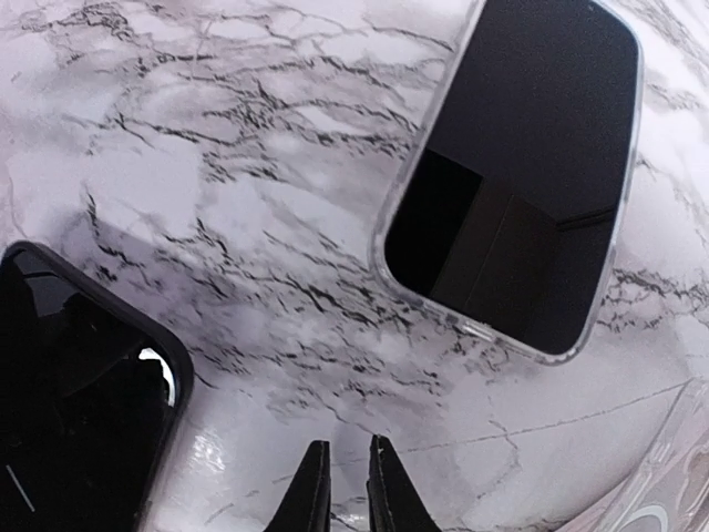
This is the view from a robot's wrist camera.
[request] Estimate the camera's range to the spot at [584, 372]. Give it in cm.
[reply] 11.1 centimetres
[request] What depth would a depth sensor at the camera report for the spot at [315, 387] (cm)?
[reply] 10.4 centimetres
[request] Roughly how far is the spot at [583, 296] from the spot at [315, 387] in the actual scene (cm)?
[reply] 8.5 centimetres
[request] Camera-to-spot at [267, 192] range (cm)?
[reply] 10.6 centimetres
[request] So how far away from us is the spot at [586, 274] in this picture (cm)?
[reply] 10.2 centimetres
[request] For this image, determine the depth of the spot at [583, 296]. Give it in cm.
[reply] 10.2 centimetres
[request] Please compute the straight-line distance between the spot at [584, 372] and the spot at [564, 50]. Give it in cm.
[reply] 11.5 centimetres
